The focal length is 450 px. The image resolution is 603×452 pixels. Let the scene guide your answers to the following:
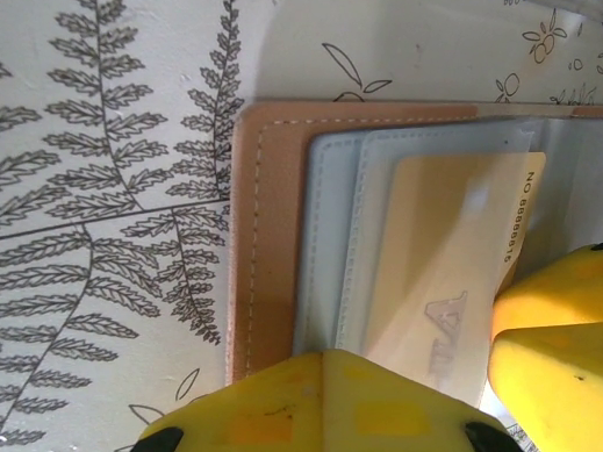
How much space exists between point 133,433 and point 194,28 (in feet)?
0.236

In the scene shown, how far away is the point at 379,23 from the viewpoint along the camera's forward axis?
0.276ft

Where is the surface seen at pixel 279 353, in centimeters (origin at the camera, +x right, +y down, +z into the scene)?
(-0.4, 2.6, 9.3)

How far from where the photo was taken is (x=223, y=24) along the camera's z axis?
0.069 meters

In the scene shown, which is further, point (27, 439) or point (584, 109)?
point (584, 109)

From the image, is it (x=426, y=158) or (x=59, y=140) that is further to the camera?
(x=426, y=158)

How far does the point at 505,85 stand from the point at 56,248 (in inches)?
4.11

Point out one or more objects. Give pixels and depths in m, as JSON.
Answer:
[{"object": "small salmon-brown folding card holder", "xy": [271, 243], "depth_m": 0.083}, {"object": "tan-orange credit card", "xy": [451, 255], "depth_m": 0.108}]

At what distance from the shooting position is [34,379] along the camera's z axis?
0.236 feet

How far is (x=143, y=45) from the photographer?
6.4 centimetres

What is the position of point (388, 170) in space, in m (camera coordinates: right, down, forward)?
(0.017, -0.011, 0.089)

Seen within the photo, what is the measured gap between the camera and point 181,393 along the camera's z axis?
0.289 ft

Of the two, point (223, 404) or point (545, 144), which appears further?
point (545, 144)

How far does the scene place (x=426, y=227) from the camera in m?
0.101

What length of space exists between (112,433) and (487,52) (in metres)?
0.111

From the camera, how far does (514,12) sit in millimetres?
103

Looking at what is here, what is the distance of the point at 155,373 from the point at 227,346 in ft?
0.046

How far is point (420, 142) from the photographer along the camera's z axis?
0.300 ft
